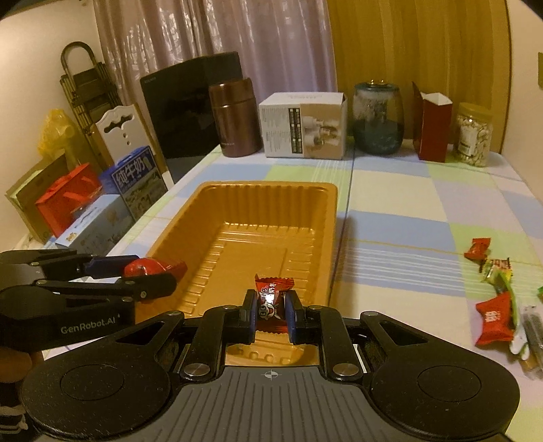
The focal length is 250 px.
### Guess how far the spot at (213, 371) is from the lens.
Along the camera's viewing axis, the spot at (213, 371) is 5.6 cm out.

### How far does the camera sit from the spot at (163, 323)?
Relative to the camera, the spot at (163, 323) sits at a depth of 8.2 cm.

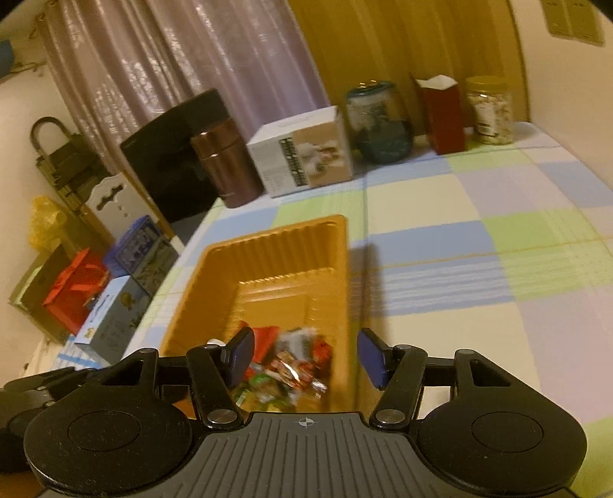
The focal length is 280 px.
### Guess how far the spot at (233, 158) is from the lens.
Along the camera's viewing axis, the spot at (233, 158) is 59.0 cm out.

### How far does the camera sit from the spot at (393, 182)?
Relative to the camera, the spot at (393, 182) sits at a depth of 49.5 cm.

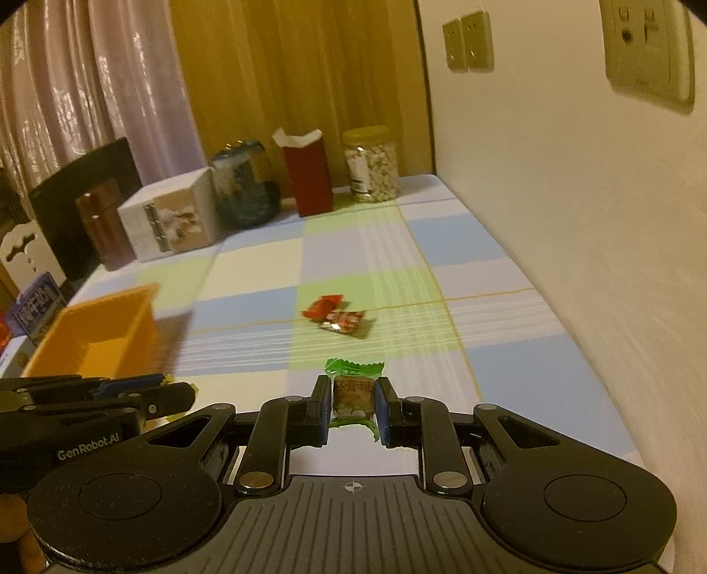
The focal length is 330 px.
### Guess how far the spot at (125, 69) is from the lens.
Along the camera's viewing axis, the spot at (125, 69) is 103.5 cm out.

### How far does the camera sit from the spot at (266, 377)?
Relative to the camera, the spot at (266, 377) sits at a depth of 32.5 cm.

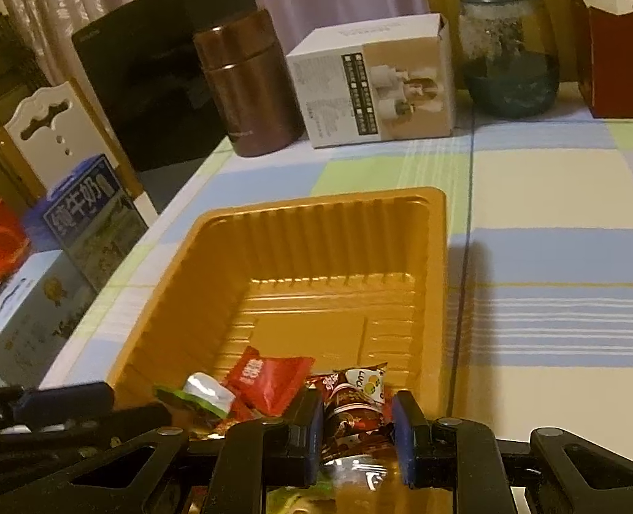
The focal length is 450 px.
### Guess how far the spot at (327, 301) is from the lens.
Along the camera's viewing axis, the spot at (327, 301) is 37.4 cm out.

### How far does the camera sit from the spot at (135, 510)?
Relative to the camera, the spot at (135, 510) sits at a depth of 5.8 cm.

